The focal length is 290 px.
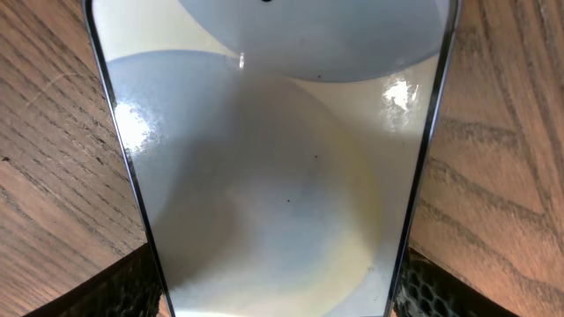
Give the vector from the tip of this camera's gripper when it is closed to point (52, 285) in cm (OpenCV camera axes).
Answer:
(-8.3, 1.3, 0.8)

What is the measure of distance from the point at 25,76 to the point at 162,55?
0.130 ft

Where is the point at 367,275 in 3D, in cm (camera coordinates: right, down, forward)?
(2.5, 3.4, 8.3)

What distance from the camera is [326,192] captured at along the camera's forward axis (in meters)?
0.07

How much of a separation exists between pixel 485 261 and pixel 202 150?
3.93 inches

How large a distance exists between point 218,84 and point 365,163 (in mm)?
39

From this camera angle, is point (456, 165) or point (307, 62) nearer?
point (307, 62)

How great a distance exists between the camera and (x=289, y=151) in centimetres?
6.9

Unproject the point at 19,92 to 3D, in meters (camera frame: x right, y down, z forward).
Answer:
(-0.067, -0.017, 0.073)

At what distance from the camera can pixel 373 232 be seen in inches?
3.04

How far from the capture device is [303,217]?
76 mm

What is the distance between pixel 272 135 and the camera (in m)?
0.07

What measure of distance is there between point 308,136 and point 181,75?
0.103 ft

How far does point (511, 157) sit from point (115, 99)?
10.4 centimetres

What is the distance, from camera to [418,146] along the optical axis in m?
0.07

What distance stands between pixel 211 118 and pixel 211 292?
0.06 m

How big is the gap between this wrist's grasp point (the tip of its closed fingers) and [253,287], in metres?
0.01

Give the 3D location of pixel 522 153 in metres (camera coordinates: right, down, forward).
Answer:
(0.067, -0.002, 0.079)

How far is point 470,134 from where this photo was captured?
0.252ft

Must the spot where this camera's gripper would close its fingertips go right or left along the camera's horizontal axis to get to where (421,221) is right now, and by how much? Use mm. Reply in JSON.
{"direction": "right", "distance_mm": 44}

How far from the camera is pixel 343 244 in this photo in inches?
3.10

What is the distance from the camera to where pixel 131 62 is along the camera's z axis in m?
0.06
